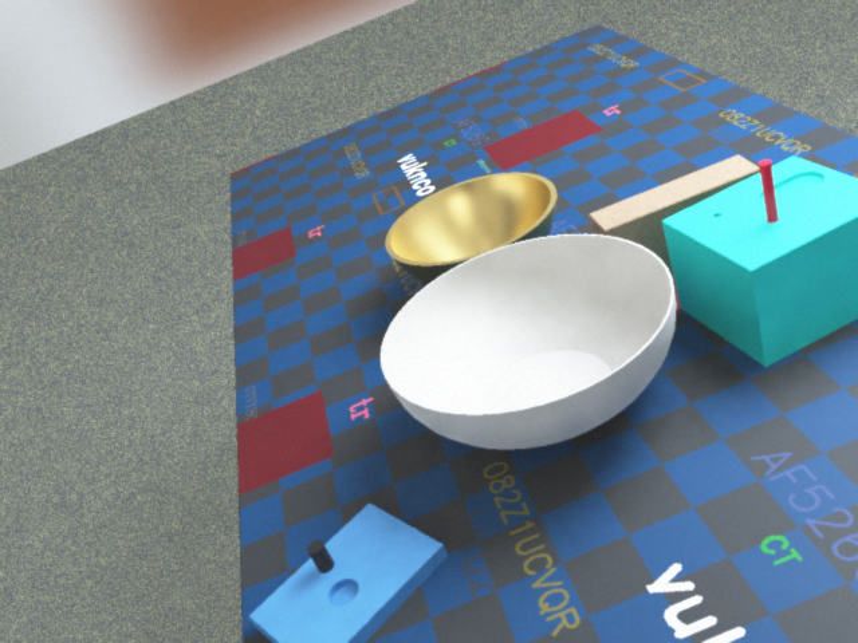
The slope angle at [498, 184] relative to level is 71°.
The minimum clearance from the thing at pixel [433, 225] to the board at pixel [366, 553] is 18.9 centimeters.
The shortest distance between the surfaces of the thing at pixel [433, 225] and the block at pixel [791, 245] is 10.1 centimeters.
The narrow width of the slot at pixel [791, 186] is 2.1 centimeters.
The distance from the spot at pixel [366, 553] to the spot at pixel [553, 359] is 18.1 centimeters.
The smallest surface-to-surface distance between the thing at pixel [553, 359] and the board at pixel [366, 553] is 5.3 centimeters.
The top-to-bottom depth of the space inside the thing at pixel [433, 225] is 5.2 centimeters.
